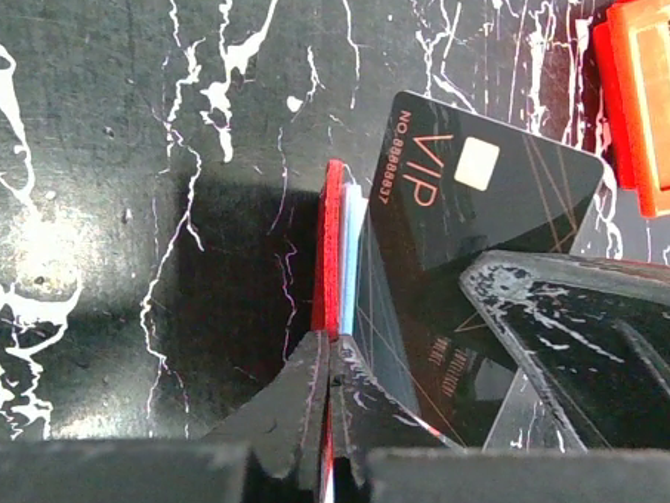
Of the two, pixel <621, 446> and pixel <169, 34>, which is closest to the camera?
Pixel <621, 446>.

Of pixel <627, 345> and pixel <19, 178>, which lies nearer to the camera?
Pixel <627, 345>.

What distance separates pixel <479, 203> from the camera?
Approximately 6 inches.

